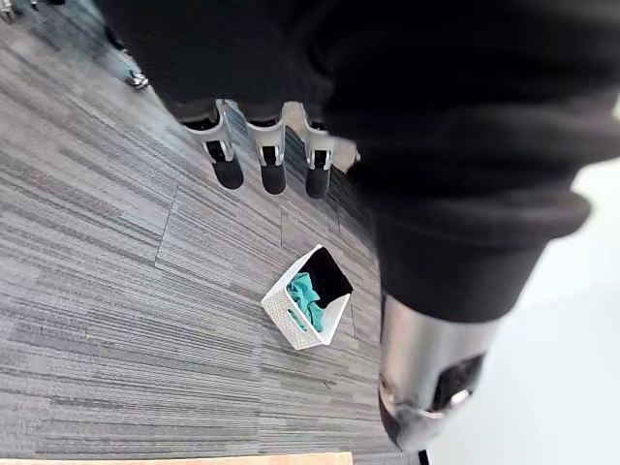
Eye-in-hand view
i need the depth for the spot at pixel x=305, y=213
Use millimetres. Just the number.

1411

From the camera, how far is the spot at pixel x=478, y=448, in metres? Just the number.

1.131

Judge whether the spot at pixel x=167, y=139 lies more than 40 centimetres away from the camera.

yes

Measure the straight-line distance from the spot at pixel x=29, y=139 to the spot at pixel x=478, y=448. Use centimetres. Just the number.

168.0

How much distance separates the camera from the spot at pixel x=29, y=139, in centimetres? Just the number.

61.9

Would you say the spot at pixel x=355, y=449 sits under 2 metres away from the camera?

yes

